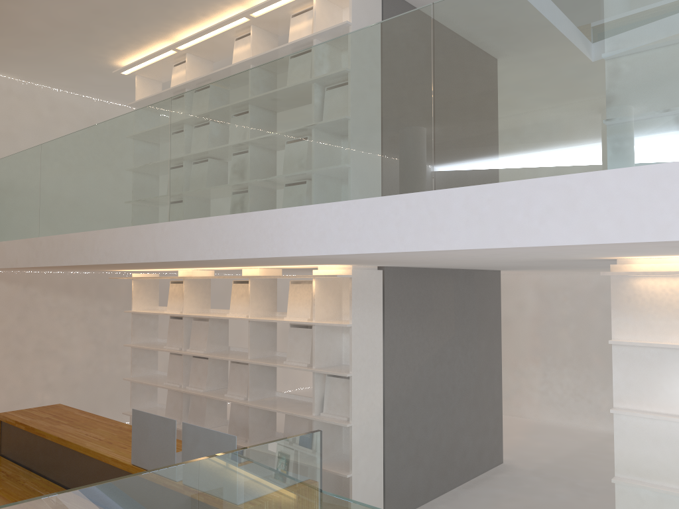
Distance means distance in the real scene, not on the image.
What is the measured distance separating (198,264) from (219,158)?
0.83 m

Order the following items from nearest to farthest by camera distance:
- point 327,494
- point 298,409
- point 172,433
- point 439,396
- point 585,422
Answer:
point 327,494 < point 172,433 < point 298,409 < point 439,396 < point 585,422

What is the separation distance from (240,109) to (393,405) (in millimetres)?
2385

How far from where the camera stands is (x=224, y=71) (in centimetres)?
492

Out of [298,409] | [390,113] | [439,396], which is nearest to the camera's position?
[390,113]

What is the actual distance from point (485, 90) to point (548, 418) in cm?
604

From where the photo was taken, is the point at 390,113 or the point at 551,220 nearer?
the point at 551,220

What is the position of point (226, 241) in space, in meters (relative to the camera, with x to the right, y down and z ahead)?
(-0.57, -0.06, 2.94)

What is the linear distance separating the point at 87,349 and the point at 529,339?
17.5 ft

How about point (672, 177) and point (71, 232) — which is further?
point (71, 232)

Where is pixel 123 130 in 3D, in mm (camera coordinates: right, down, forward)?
(-1415, -815, 3856)

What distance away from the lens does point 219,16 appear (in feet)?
15.8

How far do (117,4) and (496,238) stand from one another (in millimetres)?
3959

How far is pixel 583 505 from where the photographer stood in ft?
14.8

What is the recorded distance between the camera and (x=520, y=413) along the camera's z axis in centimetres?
745

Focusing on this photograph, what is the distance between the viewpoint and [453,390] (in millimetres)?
4911

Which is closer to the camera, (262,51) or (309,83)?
(309,83)

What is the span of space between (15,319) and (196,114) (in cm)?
418

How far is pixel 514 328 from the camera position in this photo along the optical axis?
754cm

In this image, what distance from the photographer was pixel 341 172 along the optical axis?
2604 mm

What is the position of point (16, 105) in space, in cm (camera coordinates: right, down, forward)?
(-346, -160, 631)

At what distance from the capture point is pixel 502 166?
6.91 ft

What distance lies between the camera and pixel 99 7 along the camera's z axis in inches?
184
